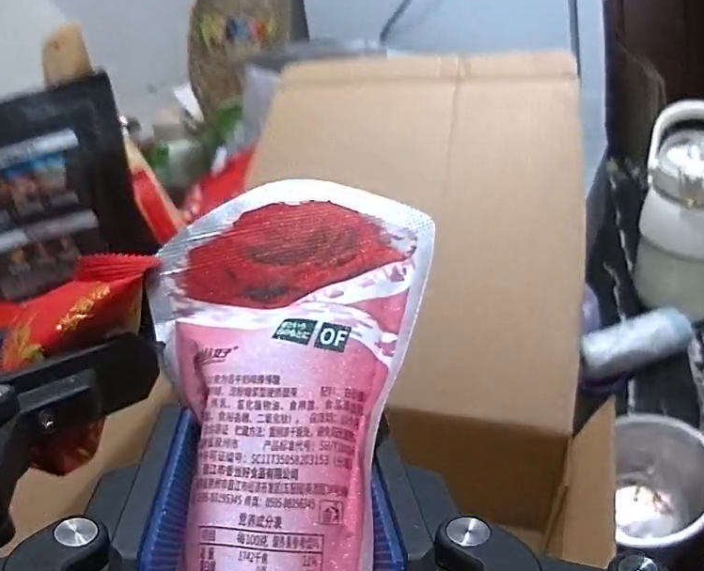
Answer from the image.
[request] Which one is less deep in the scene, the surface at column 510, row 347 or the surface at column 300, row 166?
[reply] The surface at column 510, row 347
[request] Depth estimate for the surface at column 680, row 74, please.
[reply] 120.4 in
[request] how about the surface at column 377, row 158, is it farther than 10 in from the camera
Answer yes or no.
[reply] Yes
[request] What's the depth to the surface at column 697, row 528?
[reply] 9.7 in
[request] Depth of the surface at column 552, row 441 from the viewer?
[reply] 11.2 in
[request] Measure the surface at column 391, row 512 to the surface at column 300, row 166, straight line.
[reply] 12.9 in
